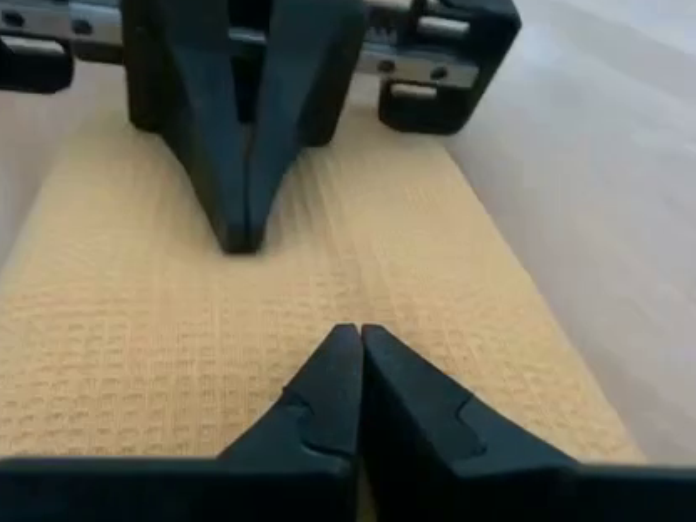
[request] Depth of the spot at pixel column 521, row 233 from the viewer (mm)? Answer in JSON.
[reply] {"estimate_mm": 178}
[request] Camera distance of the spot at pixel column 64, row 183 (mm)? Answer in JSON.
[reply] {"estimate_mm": 158}
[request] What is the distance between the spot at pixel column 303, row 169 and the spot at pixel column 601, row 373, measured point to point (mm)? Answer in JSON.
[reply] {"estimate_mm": 102}
